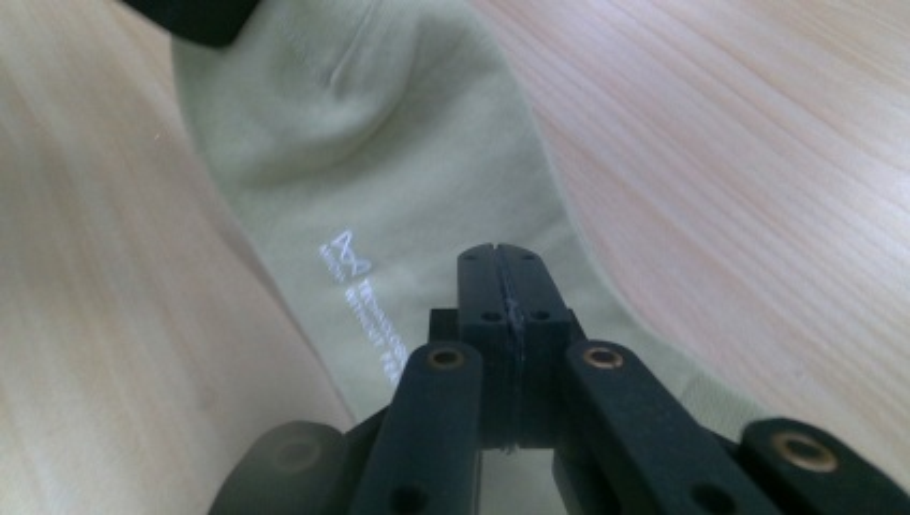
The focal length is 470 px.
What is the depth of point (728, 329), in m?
0.134
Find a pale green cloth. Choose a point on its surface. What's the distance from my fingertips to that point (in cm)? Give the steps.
Where the fingertips would meet: pixel (491, 284), depth ≈ 11.2 cm
Pale green cloth: pixel (361, 123), depth ≈ 12.4 cm
Forward = object depth - fingertip depth = 12.4 - 11.2 = 1.2 cm
Right of the fingertips ≈ -3.3 cm
Down from the fingertips ≈ -4.2 cm
Straight-line distance = √(forward² + right² + down²) = √(1.2² + (-3.3)² + (-4.2)²) = 5.5 cm
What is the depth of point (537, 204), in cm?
11.8
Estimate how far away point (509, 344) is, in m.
0.067
